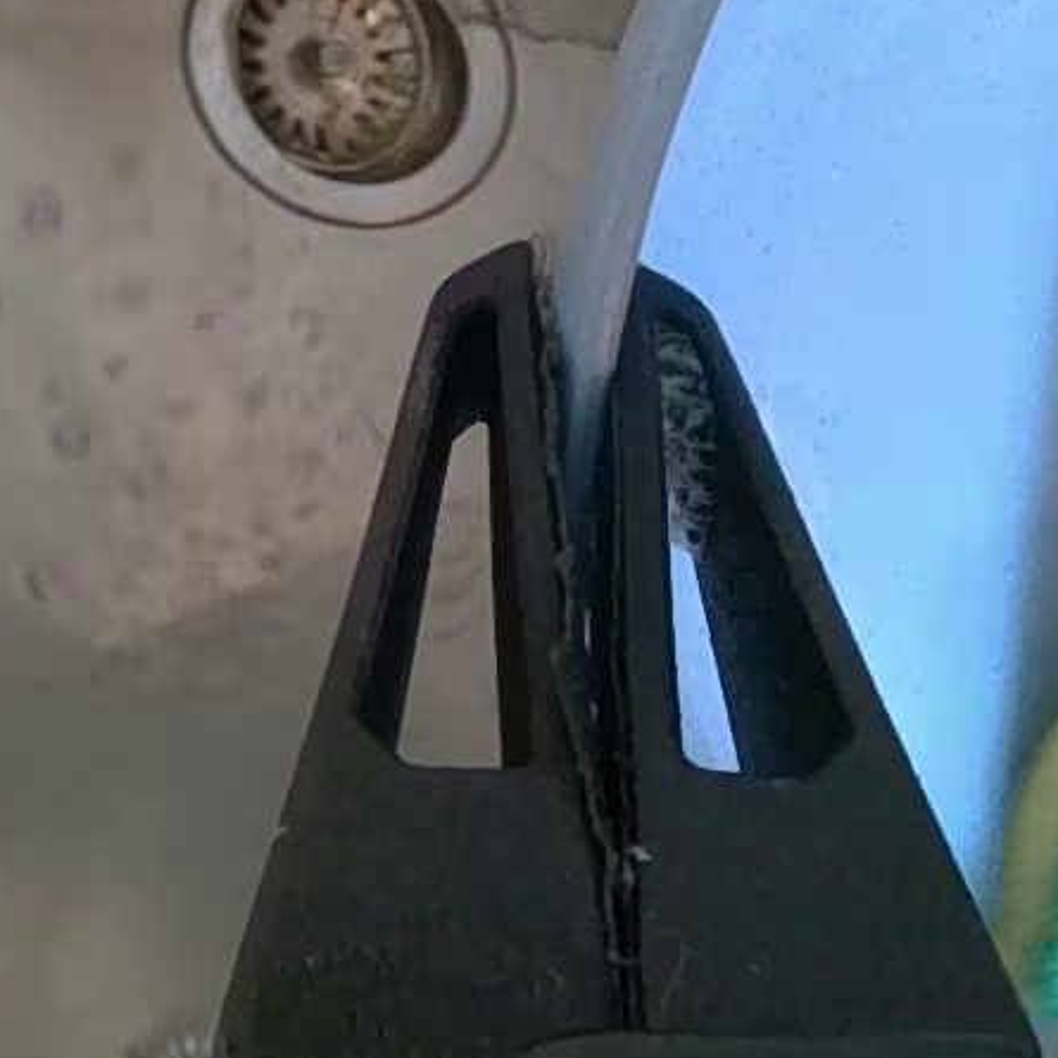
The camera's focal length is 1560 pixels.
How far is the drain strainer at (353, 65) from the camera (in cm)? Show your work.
Actual span: about 11.8 cm
Edge pixels: (186, 65), (507, 65)
Apparent span = 507 - 186 = 321 px
Depth = focal length * actual span / apparent span = 1560 * 11.8 / 321 = 57.3 cm
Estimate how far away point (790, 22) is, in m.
0.147
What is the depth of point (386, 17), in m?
0.552
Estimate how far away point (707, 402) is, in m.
0.117
